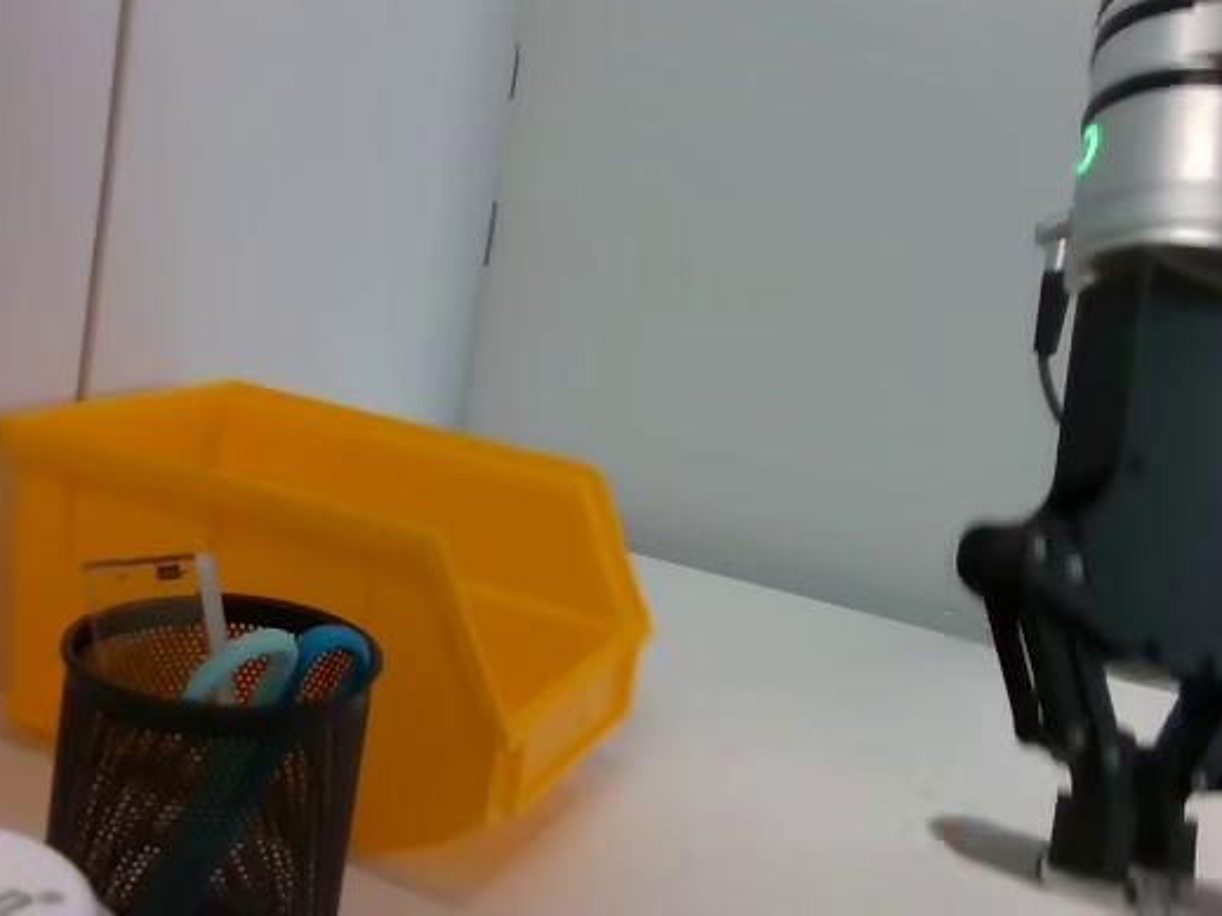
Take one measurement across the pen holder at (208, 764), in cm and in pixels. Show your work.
Real span ≈ 7.5 cm
Opposite edges: (58, 750), (356, 773)
Span in the image = √((356 − 58)² + (773 − 750)²) = 299 px
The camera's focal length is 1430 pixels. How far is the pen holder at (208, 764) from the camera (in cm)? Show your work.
Depth = focal length × real span ÷ span in the image = 1430 × 7.5 ÷ 299 = 35.9 cm
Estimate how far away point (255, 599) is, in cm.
42.9
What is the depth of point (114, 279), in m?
0.594
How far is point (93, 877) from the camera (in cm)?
36.5
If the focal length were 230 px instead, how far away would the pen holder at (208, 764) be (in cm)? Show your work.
Depth = focal length × real span ÷ span in the image = 230 × 7.5 ÷ 299 = 5.8 cm
